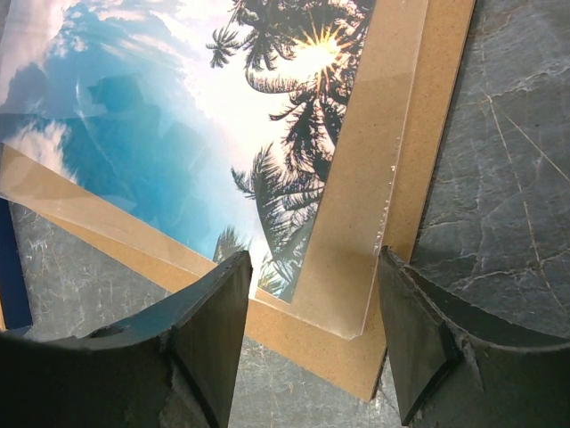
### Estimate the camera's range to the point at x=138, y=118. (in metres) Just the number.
0.258

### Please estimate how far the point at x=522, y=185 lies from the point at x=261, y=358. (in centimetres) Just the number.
14.0

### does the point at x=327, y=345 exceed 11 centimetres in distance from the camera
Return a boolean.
True

